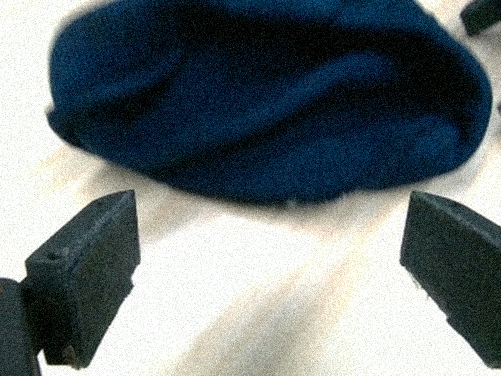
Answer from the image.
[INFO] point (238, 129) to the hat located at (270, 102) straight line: 2.2 cm.
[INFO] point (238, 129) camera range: 16.6 cm.
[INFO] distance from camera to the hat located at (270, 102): 17.1 cm.
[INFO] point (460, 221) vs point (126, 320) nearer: Point (460, 221).
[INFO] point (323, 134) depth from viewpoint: 18.2 cm.
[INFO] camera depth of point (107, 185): 17.6 cm.
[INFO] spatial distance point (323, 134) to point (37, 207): 15.2 cm.
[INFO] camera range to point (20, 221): 16.2 cm.
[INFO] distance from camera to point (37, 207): 16.7 cm.
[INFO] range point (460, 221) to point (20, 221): 18.1 cm.
